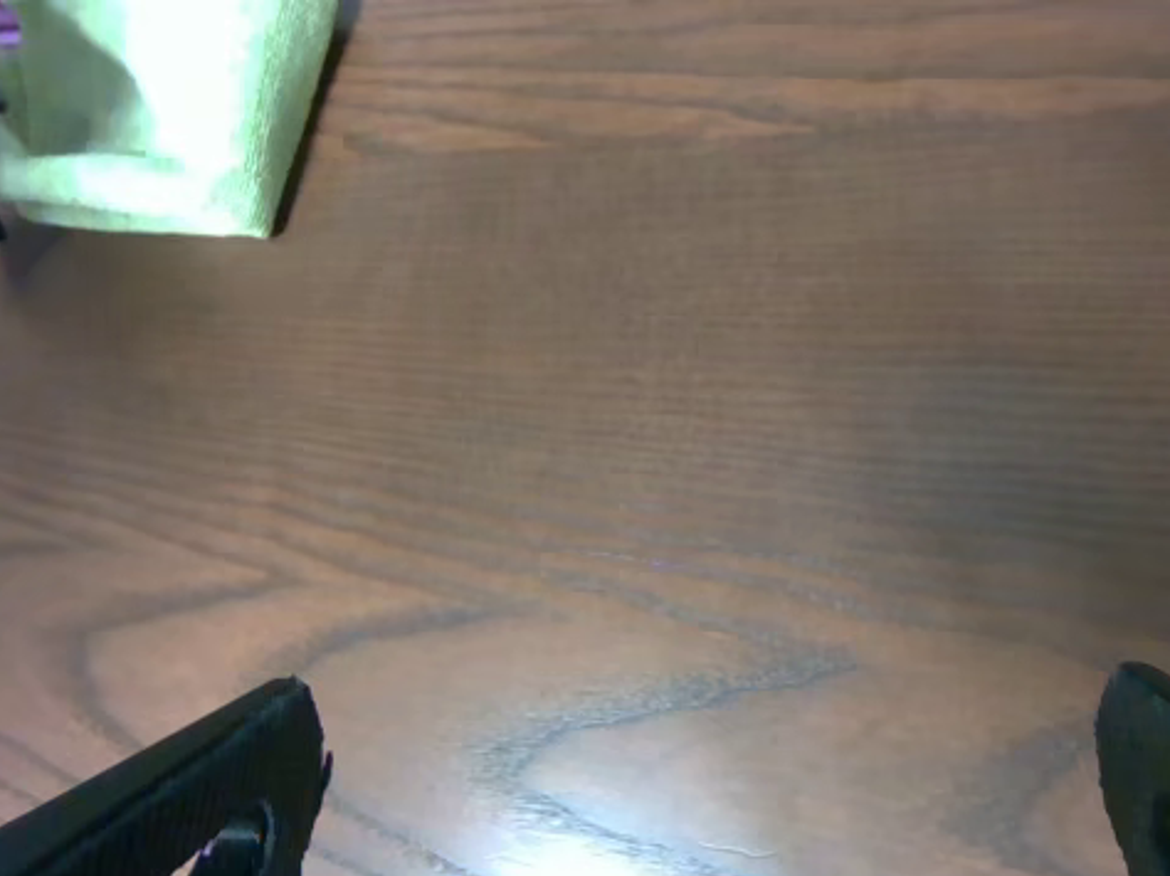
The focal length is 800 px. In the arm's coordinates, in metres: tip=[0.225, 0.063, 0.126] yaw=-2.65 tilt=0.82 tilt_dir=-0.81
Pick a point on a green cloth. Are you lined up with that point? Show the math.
Green cloth: pixel (159, 87)
Spot straight below the gripper: (828, 735)
Offset right in the image ≈ -0.271 m
Offset up in the image ≈ 0.261 m
Image right, in the arm's axes = (cos(yaw), sin(yaw)) = (cos(-2.65), sin(-2.65)) = (-0.882, -0.472)
Image up, in the arm's axes = (-sin(yaw), cos(yaw)) = (0.472, -0.882)
Move = offset right * image right + offset up * image up = -0.271 * (-0.882, -0.472) + 0.261 * (0.472, -0.882) = (0.362, -0.102) m
Target = tip + move = (0.225, 0.063) + (0.362, -0.102) = (0.587, -0.039) m
Length of the move = sqrt(0.362^2 + (-0.102)^2) = 0.376 m
Lined up (within 0.02 m)? 0.376 >= 0.02, so no
